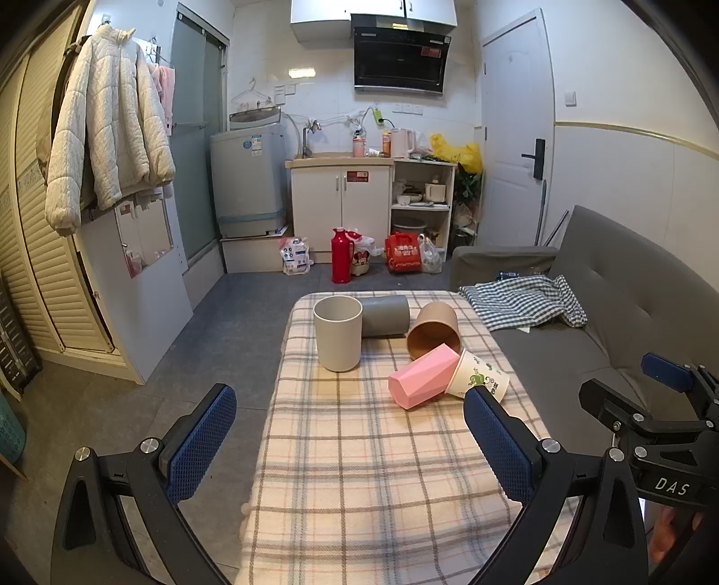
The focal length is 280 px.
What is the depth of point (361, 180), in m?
1.80
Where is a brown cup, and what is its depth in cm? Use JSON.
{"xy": [433, 331], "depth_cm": 48.5}
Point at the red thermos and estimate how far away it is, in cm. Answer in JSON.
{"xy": [340, 255], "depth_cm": 174.4}
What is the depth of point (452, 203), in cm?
205.2
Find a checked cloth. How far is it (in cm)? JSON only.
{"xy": [526, 301], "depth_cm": 91.1}
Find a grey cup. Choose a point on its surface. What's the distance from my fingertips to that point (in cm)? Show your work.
Where the fingertips would meet: pixel (348, 379), depth ≈ 13.1 cm
Grey cup: pixel (385, 317), depth ≈ 47.5 cm
Forward = object depth − fingertip depth = 47.5 − 13.1 = 34.4 cm
Right of the fingertips ≈ 6.4 cm
Down from the fingertips ≈ -1.9 cm
Straight-line distance = √(forward² + right² + down²) = √(34.4² + 6.4² + (-1.9)²) = 35.0 cm
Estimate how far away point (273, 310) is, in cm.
155.9
